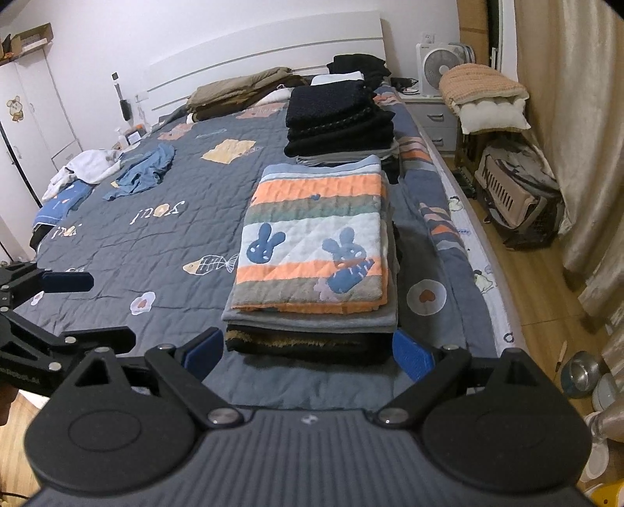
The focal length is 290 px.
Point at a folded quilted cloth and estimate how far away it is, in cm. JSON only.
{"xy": [316, 242], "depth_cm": 34.9}
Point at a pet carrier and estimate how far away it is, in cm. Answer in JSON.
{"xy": [515, 191], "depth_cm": 92.0}
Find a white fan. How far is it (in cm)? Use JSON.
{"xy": [441, 66], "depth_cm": 125.4}
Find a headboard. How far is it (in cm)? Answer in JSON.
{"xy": [273, 43], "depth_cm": 138.8}
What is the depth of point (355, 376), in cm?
32.2
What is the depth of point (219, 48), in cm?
142.1
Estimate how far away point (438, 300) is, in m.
0.43
